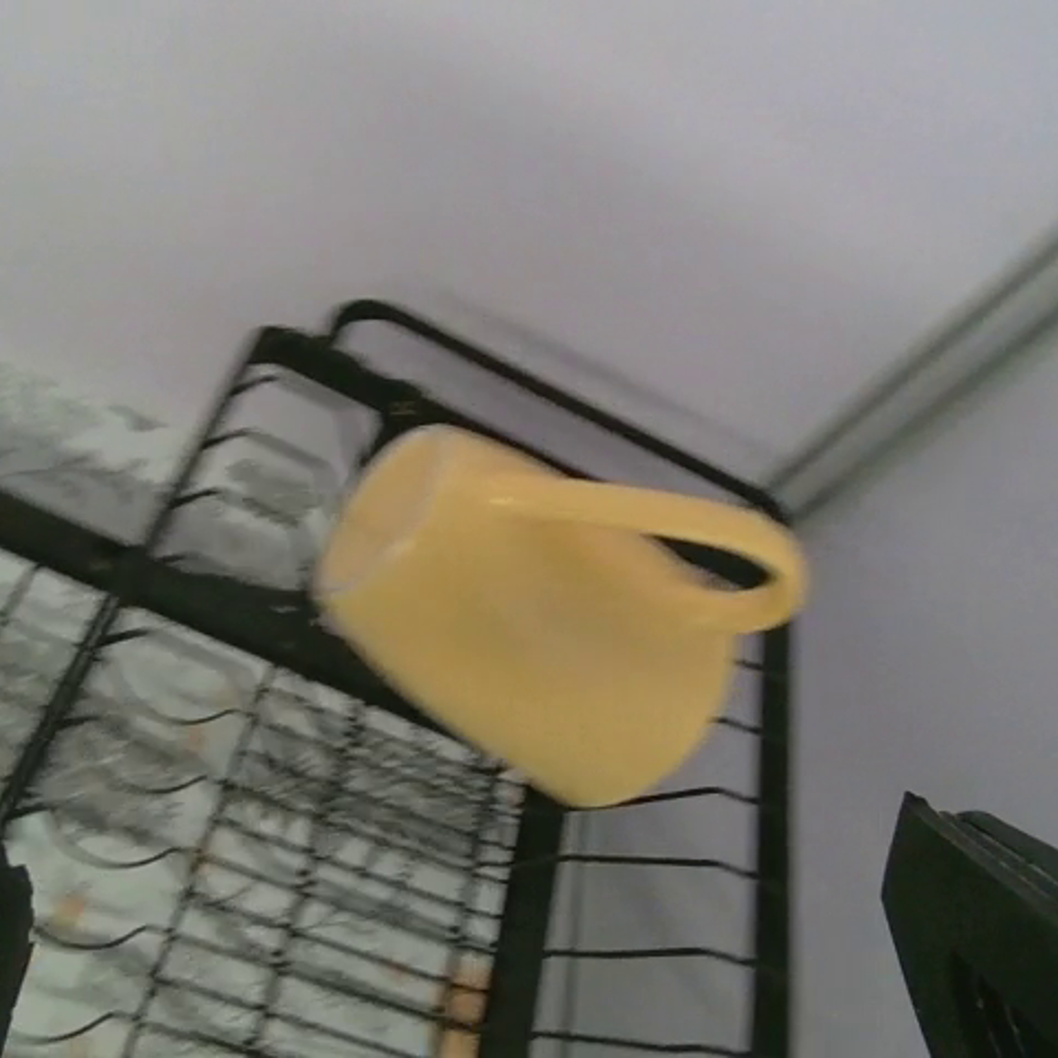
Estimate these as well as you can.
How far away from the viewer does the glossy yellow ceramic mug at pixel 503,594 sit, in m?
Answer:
about 0.239 metres
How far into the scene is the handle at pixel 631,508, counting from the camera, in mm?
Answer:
about 234 millimetres
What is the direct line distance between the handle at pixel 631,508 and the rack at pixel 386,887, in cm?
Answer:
about 31.2 centimetres
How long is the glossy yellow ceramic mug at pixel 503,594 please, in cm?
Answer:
about 11.9 centimetres
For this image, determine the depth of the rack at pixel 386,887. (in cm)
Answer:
about 47.5 centimetres
